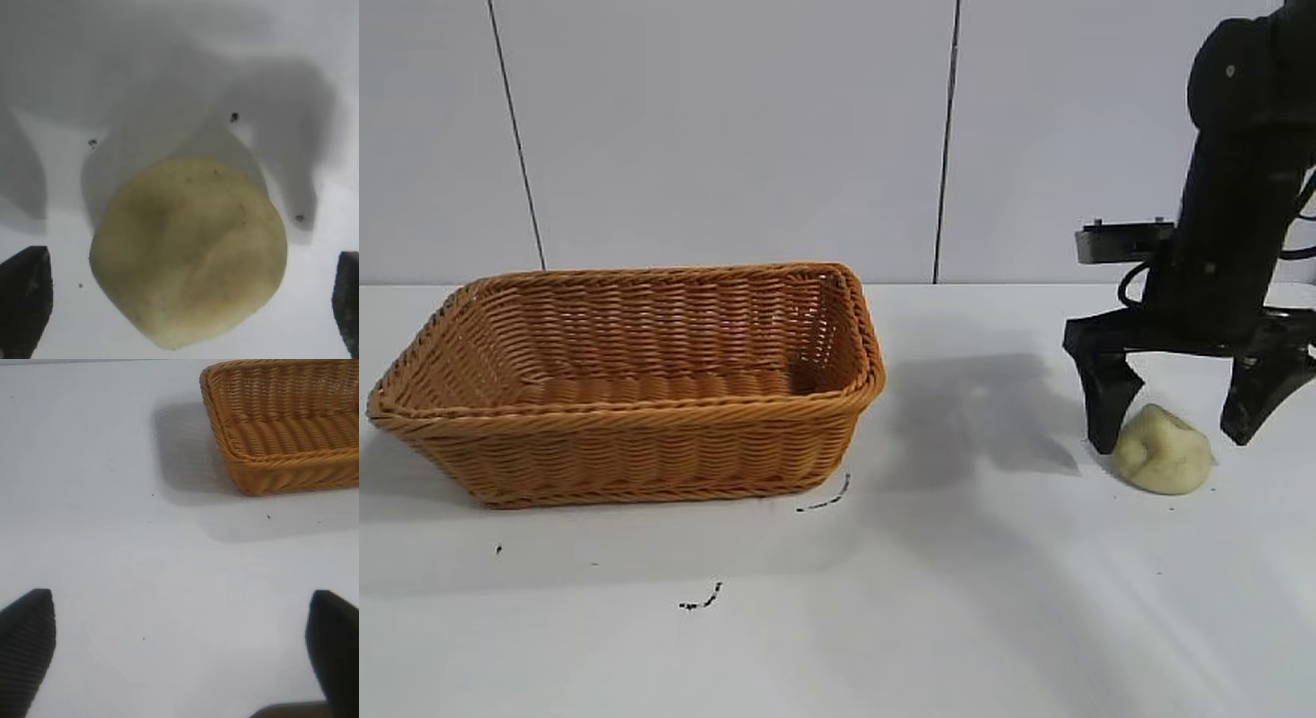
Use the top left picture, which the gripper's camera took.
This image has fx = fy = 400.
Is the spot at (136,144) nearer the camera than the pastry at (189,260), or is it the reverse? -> The pastry at (189,260) is in front.
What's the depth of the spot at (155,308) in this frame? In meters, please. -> Looks like 0.103 meters.
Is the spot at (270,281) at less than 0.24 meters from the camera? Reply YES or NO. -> YES.
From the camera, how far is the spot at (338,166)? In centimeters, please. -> It's roughly 12.9 centimeters from the lens.
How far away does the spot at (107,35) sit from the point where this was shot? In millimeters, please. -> Roughly 118 millimeters.
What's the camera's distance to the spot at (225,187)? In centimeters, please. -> The camera is 10.9 centimeters from the spot at (225,187).
